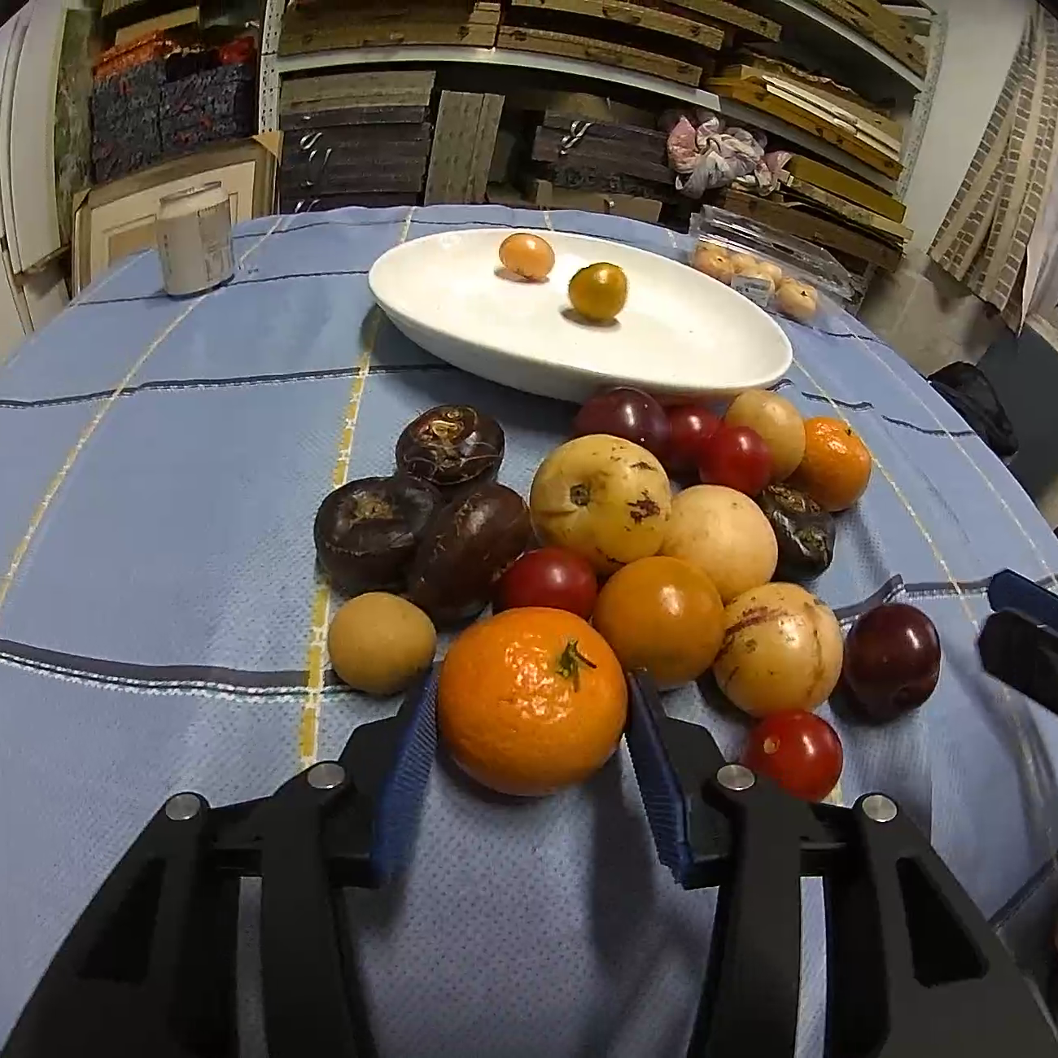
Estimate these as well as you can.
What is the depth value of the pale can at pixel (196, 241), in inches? Close to 10.3 inches.
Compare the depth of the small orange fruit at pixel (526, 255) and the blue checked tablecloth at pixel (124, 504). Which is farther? Farther: the small orange fruit
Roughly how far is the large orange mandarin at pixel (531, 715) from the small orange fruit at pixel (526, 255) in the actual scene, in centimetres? 32.6 centimetres or so.
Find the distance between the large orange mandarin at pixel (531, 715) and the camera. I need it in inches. Around 3.9 inches.
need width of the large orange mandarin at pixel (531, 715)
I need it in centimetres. I'd put it at 4.2 centimetres.
